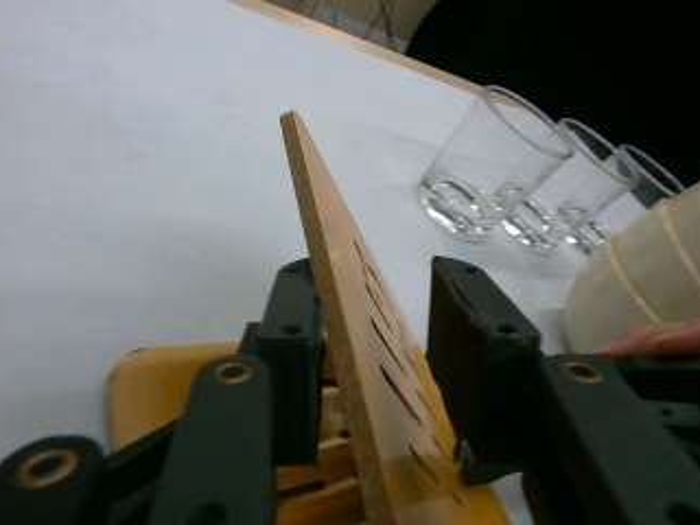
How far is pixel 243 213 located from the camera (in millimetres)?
246

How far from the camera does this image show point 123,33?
0.995ft

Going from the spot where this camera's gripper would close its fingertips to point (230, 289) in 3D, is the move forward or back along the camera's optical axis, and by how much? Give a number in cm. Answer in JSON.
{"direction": "forward", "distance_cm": 9.5}

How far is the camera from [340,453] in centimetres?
16.3

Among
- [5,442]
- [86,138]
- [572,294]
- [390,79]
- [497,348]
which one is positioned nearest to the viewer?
[497,348]

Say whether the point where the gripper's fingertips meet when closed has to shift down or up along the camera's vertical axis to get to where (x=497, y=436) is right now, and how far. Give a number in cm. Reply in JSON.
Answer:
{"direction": "down", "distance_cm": 2.2}

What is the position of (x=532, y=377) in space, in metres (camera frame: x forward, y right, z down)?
(0.074, 0.028, 0.018)

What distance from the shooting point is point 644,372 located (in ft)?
0.611

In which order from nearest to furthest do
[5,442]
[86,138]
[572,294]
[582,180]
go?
[5,442], [86,138], [572,294], [582,180]

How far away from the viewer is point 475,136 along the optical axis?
307 mm

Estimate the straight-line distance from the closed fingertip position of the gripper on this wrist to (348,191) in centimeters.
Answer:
20.4

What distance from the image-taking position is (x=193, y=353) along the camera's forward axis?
0.551ft

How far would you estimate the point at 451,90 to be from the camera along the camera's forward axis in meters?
0.584

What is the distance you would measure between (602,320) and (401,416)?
23.1cm

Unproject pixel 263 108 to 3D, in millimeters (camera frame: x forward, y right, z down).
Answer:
(328, -60, -107)

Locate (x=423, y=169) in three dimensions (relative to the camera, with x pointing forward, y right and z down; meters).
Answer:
(0.389, 0.059, -0.076)

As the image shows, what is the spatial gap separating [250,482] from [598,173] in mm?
360

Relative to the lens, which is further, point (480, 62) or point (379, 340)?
point (480, 62)

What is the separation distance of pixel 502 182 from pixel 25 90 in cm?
27.3

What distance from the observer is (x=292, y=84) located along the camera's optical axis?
1.235 feet

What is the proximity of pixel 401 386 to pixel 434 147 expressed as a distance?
0.357m

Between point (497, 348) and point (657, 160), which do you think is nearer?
point (497, 348)

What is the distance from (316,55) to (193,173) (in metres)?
0.248

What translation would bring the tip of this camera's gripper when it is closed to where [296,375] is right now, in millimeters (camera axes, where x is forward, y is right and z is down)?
(-39, -15, 10)

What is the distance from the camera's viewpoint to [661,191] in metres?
0.383

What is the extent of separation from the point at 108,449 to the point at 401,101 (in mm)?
412

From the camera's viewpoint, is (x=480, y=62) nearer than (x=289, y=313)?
No
